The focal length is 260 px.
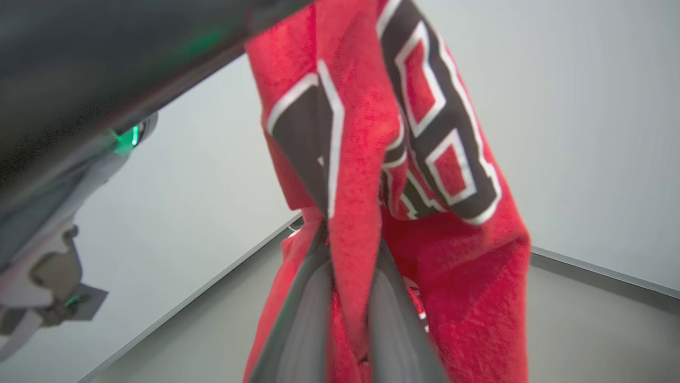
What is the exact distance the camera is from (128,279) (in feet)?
1.643

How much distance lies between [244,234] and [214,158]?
225mm

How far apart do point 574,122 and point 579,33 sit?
146mm

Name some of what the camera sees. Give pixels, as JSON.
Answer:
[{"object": "clothing", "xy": [457, 256]}]

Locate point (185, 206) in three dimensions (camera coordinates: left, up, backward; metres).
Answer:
(0.327, -0.034, -0.548)

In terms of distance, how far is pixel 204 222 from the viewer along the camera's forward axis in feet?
1.938

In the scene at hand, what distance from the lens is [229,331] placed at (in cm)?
61.1

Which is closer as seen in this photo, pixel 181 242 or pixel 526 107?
pixel 526 107

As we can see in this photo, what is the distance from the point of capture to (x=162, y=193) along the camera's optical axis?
50.9 cm

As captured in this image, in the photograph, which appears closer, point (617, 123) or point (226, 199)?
point (617, 123)

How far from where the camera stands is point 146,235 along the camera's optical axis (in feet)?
1.659

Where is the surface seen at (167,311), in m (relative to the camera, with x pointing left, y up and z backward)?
(0.393, -0.278, -0.582)

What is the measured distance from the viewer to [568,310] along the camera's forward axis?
1.803 ft

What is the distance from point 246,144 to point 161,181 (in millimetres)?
196

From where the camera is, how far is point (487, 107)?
52.8 cm

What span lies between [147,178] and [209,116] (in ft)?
0.557

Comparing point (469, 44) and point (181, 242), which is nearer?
point (469, 44)

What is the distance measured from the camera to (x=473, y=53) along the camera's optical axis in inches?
19.64
